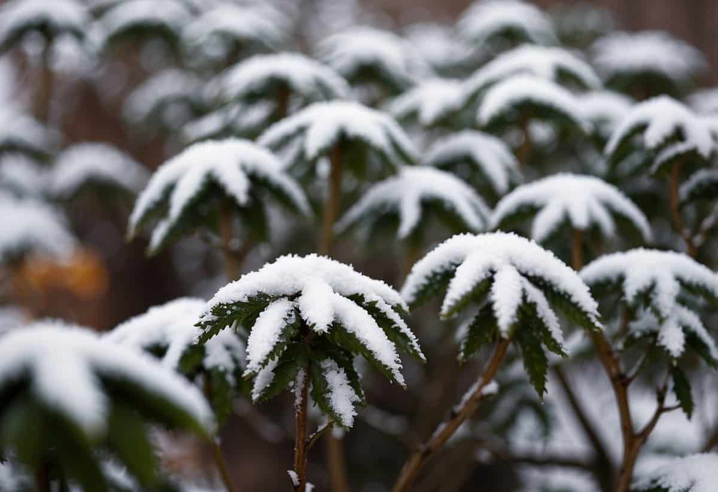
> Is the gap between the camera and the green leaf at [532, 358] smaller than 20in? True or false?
False
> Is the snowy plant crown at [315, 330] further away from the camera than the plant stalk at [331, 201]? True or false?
False
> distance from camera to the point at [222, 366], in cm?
87.6cm
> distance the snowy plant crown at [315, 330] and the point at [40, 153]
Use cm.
96.4cm
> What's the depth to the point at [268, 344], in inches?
27.8in
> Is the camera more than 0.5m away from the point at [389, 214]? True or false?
True
